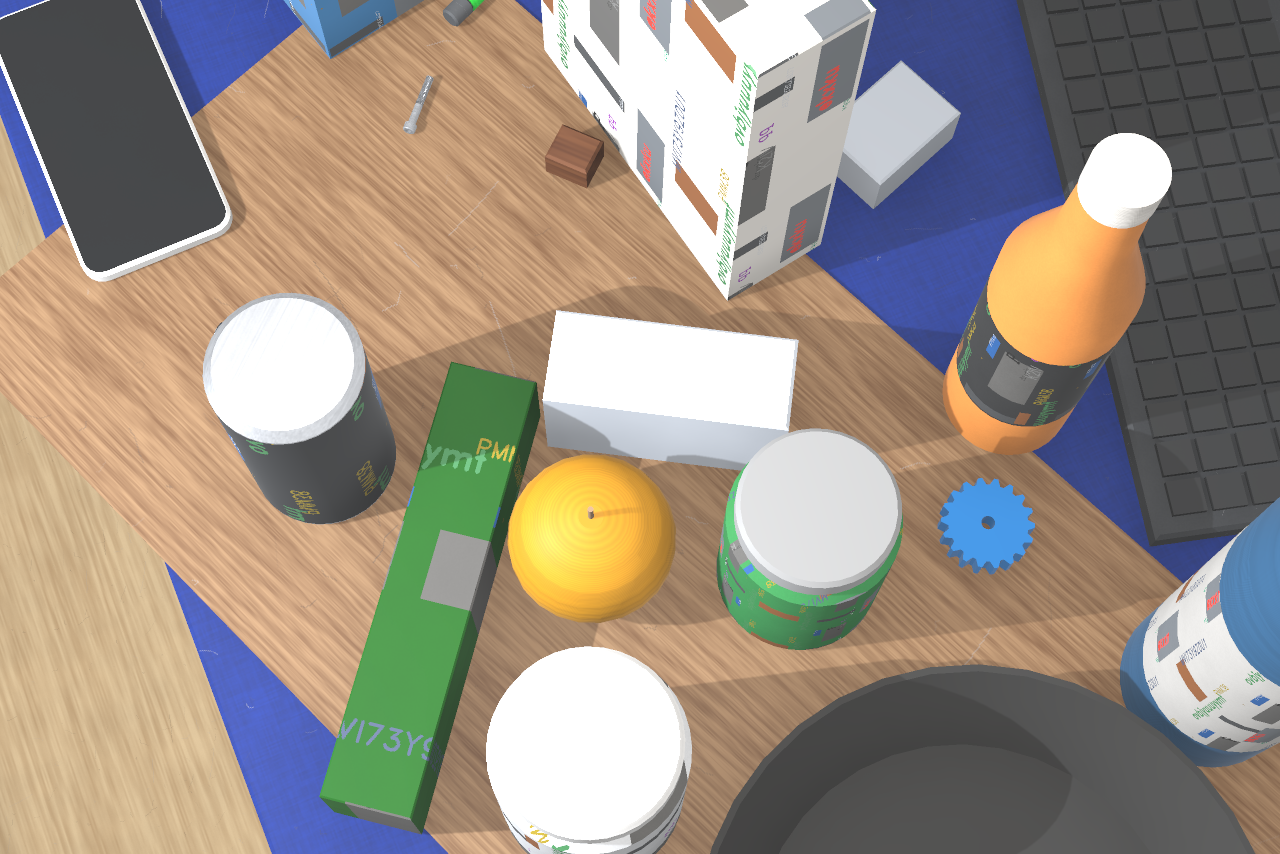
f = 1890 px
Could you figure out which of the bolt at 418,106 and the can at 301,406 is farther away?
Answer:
Looks like the bolt.
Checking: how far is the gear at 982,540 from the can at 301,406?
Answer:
Looks like 0.31 m.
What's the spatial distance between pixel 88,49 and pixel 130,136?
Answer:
The distance is about 0.05 m.
